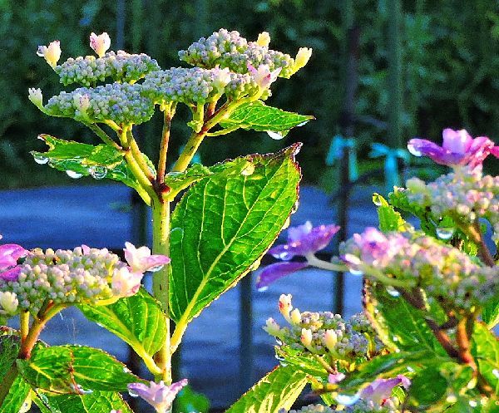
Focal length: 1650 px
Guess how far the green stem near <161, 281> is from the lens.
About 863 mm.
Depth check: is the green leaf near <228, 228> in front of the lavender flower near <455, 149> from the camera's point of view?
Nope.
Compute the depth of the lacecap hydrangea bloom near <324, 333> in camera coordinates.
About 790 mm.
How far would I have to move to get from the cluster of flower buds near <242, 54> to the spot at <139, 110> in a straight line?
About 71 mm.
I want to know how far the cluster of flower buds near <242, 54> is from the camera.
About 873 mm.
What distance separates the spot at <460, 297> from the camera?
About 652 mm.
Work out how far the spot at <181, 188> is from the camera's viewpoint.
About 850 mm.
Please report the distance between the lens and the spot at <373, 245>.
About 658 mm.
